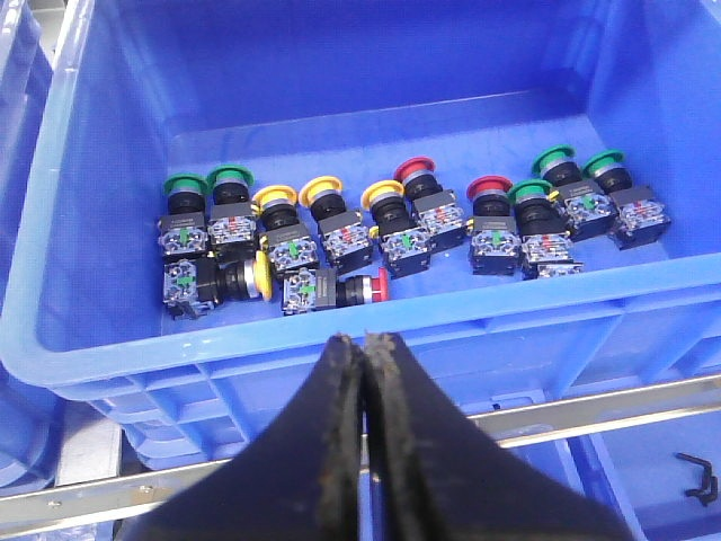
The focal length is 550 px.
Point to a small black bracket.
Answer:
[706,477]

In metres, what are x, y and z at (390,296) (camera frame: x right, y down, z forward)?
(0.022, 0.038, 0.430)

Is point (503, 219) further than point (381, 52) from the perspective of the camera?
No

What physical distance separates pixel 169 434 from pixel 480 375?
0.18m

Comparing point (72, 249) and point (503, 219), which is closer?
point (72, 249)

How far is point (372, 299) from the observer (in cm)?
39.7

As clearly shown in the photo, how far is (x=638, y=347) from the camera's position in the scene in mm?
334

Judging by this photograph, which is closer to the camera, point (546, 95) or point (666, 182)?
point (666, 182)

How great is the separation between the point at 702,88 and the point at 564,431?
0.25m

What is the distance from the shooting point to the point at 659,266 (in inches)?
10.00

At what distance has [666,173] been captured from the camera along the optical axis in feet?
1.43

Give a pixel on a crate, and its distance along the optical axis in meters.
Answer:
(293, 334), 0.238 meters

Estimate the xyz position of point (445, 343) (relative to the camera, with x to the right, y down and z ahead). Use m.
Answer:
(0.043, 0.049, 0.285)

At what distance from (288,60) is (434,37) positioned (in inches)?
5.07

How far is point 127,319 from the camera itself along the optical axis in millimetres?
347

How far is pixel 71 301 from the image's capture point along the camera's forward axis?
278mm

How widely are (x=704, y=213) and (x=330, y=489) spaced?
1.392 feet

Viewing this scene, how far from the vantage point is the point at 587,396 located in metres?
0.36

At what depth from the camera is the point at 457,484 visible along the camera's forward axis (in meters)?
0.06
